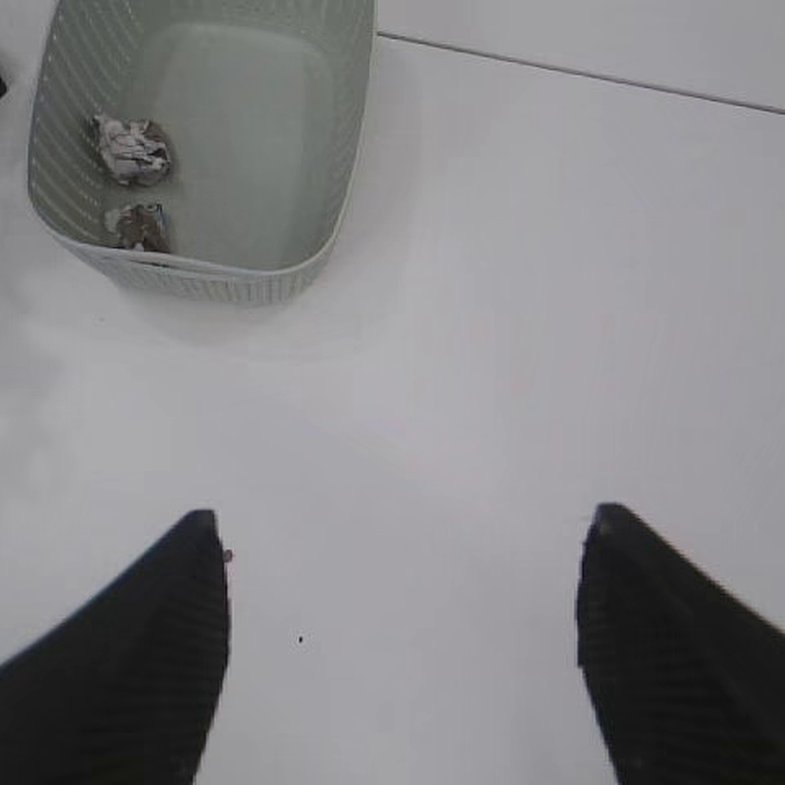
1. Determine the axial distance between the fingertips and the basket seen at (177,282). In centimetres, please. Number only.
28.8
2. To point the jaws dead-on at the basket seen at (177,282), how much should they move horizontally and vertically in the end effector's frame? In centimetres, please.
10.7 to the left / 5.8 down
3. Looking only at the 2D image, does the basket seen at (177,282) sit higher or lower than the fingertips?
higher
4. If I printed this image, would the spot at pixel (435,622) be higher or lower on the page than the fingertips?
lower
